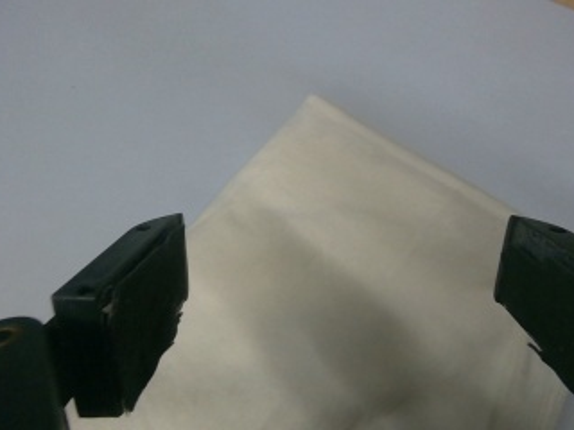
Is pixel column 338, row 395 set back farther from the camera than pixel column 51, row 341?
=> Yes
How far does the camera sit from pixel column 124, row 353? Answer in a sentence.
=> That's 6.8 cm.
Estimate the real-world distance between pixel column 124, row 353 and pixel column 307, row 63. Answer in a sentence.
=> I get 18.3 cm.
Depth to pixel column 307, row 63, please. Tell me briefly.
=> About 21.2 cm from the camera.
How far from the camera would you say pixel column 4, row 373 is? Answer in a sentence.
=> It's 5.5 cm away.
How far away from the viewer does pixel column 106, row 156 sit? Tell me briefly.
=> Maybe 21.1 cm.
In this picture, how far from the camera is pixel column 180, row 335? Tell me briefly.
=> Depth: 16.3 cm.
